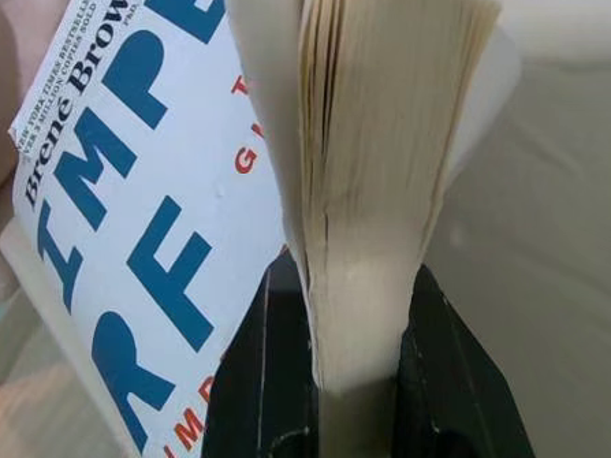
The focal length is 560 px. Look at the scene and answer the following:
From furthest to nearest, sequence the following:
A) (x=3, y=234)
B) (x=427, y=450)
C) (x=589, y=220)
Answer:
(x=3, y=234) > (x=589, y=220) > (x=427, y=450)

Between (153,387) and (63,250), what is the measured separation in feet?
0.22

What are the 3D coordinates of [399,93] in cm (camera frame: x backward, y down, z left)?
(-6.8, -1.7, -1.2)

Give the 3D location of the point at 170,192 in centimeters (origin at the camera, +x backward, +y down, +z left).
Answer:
(-13.9, -1.0, 3.4)

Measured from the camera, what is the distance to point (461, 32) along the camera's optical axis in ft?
0.22

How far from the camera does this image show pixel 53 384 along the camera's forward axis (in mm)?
903

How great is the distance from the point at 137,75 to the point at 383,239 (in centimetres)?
12.1

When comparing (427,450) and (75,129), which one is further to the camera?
(75,129)

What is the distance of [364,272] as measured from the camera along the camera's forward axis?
0.07 metres

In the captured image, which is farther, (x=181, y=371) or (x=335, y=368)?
(x=181, y=371)

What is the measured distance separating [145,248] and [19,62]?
137 millimetres

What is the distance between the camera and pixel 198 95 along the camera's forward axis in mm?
138

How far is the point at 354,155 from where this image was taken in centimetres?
6.8

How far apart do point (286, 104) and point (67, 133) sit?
0.15 m

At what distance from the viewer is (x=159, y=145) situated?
0.478ft

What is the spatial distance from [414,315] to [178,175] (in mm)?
83

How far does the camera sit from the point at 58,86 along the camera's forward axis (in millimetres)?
212

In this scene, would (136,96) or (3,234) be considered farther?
(3,234)

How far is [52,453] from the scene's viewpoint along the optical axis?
2.881 ft

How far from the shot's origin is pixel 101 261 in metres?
0.15

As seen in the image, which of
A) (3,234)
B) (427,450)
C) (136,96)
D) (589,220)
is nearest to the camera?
(427,450)

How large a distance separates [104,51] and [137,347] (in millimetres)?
109

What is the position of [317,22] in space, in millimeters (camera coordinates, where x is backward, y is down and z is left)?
(-64, -25, -1)
